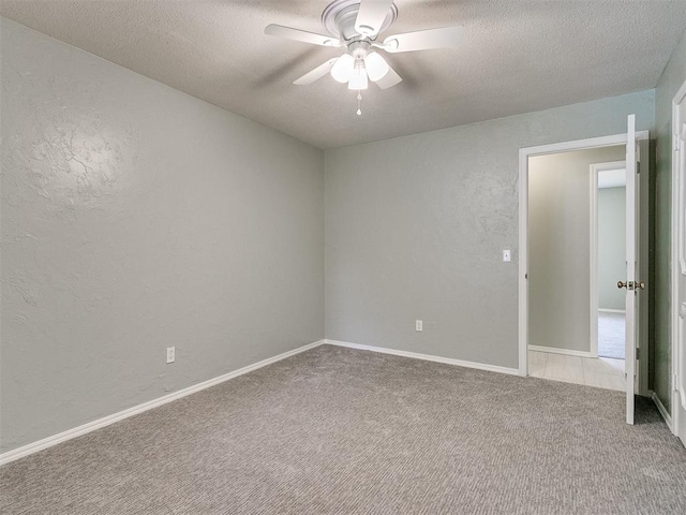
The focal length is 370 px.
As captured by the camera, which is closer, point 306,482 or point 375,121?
point 306,482

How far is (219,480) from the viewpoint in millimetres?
1823

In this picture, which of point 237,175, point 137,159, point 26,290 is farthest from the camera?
point 237,175

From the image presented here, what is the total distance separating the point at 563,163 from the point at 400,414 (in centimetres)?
326

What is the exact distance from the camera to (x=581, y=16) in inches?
76.6

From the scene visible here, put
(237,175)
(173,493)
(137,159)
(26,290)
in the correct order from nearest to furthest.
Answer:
(173,493), (26,290), (137,159), (237,175)

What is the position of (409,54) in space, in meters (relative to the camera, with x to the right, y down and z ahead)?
(0.42, -1.27, 2.31)

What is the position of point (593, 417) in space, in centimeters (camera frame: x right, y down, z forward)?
(169, 108, 250)

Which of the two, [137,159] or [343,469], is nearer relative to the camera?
[343,469]

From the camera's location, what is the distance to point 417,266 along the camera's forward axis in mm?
3938

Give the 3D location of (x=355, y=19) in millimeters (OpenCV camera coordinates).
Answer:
(61, -1172, 1827)

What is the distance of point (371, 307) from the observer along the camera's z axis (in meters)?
4.22

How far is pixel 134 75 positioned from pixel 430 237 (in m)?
2.88

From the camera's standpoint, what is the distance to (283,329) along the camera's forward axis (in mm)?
3920

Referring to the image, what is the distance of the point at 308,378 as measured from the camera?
329 centimetres

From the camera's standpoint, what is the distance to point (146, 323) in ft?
8.68

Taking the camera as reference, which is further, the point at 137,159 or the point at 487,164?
the point at 487,164

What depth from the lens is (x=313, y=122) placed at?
3.53 meters

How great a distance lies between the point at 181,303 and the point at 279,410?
1.12 meters

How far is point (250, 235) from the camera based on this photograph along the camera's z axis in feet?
11.6

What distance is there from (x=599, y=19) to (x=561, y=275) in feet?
8.99

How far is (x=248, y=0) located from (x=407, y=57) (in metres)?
1.02

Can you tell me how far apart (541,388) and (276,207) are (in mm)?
2922
